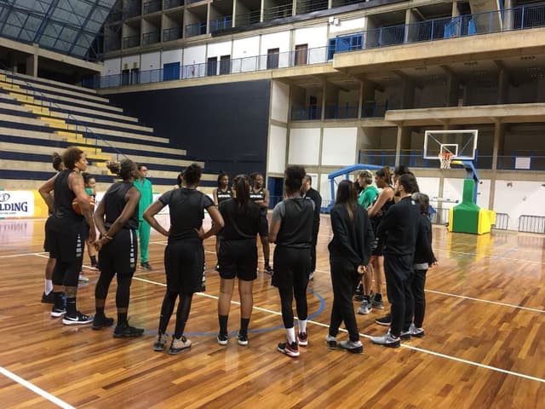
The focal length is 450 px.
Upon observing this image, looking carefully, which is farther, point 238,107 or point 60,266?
point 238,107

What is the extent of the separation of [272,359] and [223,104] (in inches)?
924

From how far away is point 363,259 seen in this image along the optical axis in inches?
152

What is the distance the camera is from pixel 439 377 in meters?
3.63

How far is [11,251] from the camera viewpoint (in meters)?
8.30

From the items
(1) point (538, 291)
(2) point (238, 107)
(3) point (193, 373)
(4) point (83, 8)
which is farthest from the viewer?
(4) point (83, 8)

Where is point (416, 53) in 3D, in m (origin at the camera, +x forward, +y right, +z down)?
(19.14, 6.20, -6.49)

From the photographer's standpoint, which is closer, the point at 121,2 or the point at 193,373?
the point at 193,373

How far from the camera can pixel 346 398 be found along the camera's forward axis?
10.4ft

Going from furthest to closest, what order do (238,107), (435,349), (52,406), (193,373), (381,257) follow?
(238,107), (381,257), (435,349), (193,373), (52,406)

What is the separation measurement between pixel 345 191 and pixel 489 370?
197cm

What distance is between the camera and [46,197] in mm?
4852

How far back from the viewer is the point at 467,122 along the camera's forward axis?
2142cm

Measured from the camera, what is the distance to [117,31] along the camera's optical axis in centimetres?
3372

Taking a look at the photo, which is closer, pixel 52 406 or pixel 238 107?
pixel 52 406

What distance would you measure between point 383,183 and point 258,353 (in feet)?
7.85

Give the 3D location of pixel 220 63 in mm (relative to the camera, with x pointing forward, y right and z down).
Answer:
(26875, -3158, -8499)

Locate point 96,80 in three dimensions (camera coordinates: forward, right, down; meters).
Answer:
(33.16, -13.08, -9.22)

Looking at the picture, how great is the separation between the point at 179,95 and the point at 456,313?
81.7 feet

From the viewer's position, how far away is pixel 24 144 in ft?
59.9

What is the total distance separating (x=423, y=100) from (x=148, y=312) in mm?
23405

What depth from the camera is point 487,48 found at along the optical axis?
1759 cm

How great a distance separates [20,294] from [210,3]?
88.4 feet
